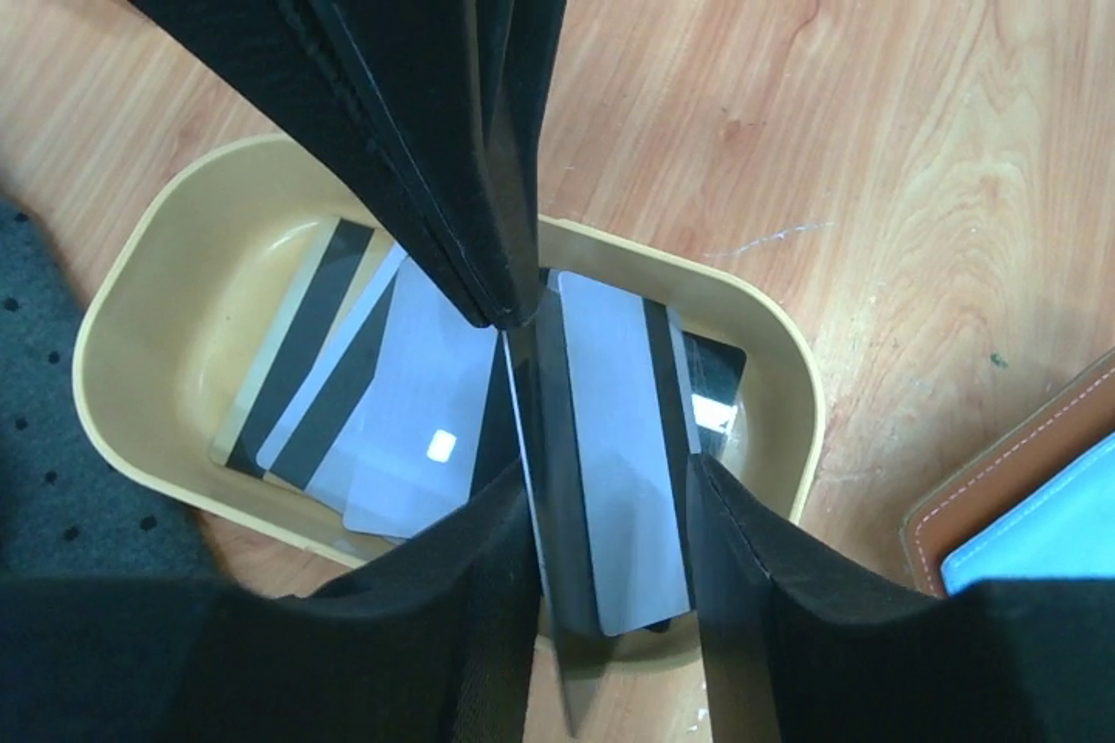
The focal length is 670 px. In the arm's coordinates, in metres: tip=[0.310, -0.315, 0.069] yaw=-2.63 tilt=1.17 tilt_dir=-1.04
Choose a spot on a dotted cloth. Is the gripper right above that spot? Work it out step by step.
Dotted cloth: at (56, 517)
Where the gripper would land: (624, 479)
Gap right in the picture: about -0.166 m
Gap up in the picture: about -0.011 m
Picture right, in the arm's axes = (cos(yaw), sin(yaw)) = (cos(-2.63), sin(-2.63)) = (-0.872, -0.490)
Picture up, in the arm's axes = (-sin(yaw), cos(yaw)) = (0.490, -0.872)
Move = gap right * picture right + gap up * picture up = -0.166 * (-0.872, -0.490) + (-0.011) * (0.490, -0.872) = (0.139, 0.091) m
Target = tip + move = (0.310, -0.315) + (0.139, 0.091) = (0.449, -0.224) m
Distance to move = sqrt(0.139^2 + 0.091^2) = 0.166 m
Lined up (within 0.02 m)? 0.166 >= 0.02, so no
